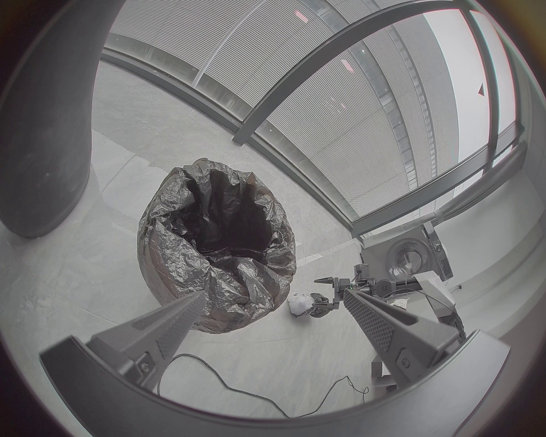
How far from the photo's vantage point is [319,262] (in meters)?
0.79

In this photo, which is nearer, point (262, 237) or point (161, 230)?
point (161, 230)

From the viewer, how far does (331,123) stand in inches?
28.70

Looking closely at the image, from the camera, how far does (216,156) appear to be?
1.919 ft

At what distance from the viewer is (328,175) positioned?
1.04m

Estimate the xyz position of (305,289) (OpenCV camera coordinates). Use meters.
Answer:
(0.137, 0.313, 0.608)

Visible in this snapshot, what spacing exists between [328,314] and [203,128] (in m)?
1.08

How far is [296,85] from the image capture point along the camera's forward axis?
1.629 ft

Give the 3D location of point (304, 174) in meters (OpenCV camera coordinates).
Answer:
(0.218, -0.322, 1.036)

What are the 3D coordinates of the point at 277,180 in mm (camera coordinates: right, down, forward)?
(16, -224, 851)

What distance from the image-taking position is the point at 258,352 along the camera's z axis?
328mm

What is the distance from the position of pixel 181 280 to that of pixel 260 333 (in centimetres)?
38.6

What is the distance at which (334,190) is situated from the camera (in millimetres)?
1157

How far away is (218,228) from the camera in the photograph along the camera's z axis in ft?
0.84

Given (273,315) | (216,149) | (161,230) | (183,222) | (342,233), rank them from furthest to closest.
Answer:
(342,233) > (216,149) > (273,315) > (183,222) > (161,230)

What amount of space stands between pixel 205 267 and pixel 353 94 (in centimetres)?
96.1

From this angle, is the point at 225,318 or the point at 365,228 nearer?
the point at 225,318

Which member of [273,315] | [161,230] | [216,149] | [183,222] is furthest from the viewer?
[216,149]

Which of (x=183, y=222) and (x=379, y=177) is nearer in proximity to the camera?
(x=183, y=222)

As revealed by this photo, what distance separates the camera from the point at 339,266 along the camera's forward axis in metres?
0.96

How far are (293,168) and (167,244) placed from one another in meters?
0.95

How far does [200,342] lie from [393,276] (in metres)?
1.72

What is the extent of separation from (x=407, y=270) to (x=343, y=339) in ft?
3.90
